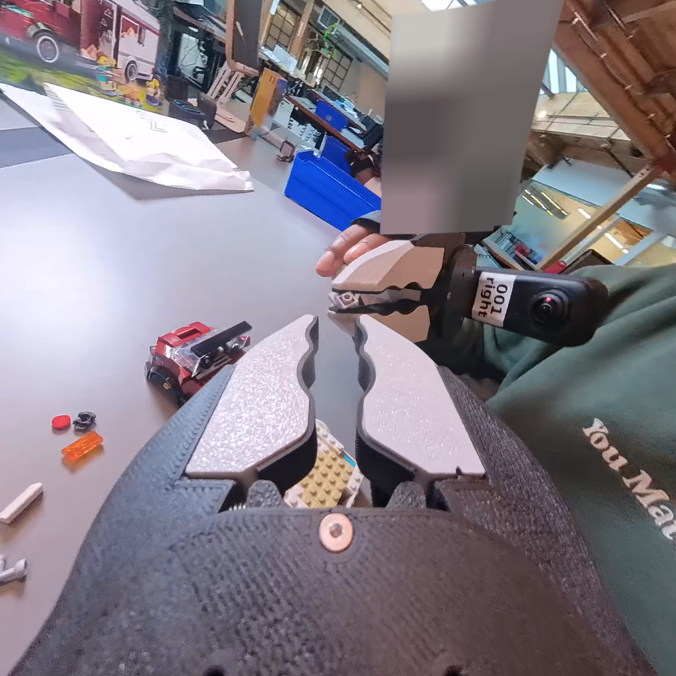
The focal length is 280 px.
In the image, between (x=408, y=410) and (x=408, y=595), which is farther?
(x=408, y=410)

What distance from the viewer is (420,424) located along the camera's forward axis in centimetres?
7.5

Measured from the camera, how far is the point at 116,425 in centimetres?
17.7

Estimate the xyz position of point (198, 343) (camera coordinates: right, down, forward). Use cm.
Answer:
(-8.7, 0.3, 17.6)

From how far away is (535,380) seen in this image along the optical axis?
0.990 feet

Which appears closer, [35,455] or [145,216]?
[35,455]

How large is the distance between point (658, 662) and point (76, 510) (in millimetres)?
334

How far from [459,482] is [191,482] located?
0.191ft

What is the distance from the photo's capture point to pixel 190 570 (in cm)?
4.5

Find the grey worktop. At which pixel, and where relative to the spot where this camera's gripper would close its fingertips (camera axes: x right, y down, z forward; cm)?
[110, 274], offset (-20.1, -4.7, 10.6)

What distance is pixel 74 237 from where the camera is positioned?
0.844ft

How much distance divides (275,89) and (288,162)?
0.202 m

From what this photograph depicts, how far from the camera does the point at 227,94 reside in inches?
38.95

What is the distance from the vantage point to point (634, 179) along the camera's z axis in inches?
170.46

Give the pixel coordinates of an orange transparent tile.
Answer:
(82, 445)

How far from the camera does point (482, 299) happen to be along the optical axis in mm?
231

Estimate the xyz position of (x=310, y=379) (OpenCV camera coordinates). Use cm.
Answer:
(-1.1, 1.6, 10.9)

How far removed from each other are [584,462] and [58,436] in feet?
1.225

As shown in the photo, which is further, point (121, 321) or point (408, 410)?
point (121, 321)

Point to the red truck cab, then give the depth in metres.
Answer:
[183,356], 0.185 metres

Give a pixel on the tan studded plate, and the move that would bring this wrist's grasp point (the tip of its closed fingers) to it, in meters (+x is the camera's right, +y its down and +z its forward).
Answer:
[329,475], offset (-0.006, 0.110, 0.064)
